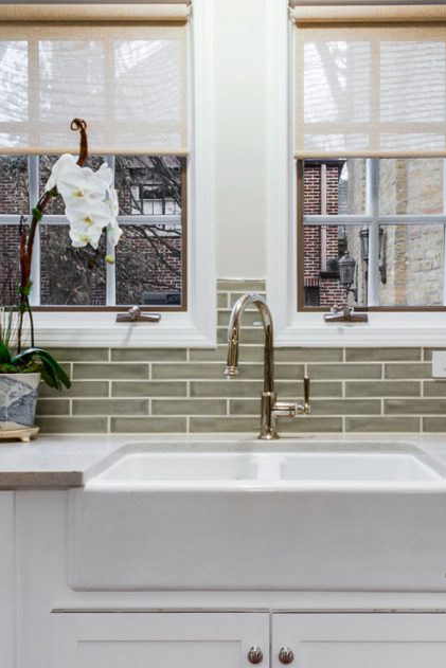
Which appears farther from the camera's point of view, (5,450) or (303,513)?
(5,450)

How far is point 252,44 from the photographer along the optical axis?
2.16 meters

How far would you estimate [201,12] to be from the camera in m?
2.15

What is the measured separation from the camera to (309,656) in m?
1.57

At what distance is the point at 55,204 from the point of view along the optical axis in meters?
2.31

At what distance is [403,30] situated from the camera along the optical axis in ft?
7.12

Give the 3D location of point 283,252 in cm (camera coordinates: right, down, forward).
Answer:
(18, -24, 216)

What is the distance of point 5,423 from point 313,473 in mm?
851

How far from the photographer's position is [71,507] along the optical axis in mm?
1597

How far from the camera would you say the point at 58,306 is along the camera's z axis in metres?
2.27

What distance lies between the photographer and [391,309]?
224 centimetres

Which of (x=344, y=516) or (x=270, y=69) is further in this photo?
(x=270, y=69)

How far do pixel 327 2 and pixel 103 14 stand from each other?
2.16 feet

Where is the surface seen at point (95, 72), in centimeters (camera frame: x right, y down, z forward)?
(-38, -78, 220)

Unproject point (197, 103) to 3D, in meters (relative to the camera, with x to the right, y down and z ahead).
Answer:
(-0.07, -0.67, 2.15)

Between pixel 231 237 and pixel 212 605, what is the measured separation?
1048mm

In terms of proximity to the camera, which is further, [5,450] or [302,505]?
[5,450]

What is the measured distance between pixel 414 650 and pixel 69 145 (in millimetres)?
1632

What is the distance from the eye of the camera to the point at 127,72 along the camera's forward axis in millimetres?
2194

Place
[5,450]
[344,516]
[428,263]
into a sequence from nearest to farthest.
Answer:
1. [344,516]
2. [5,450]
3. [428,263]

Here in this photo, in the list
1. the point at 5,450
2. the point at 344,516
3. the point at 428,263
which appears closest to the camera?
the point at 344,516

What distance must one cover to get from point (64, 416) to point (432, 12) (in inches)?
63.1

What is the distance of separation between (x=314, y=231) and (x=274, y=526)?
102cm
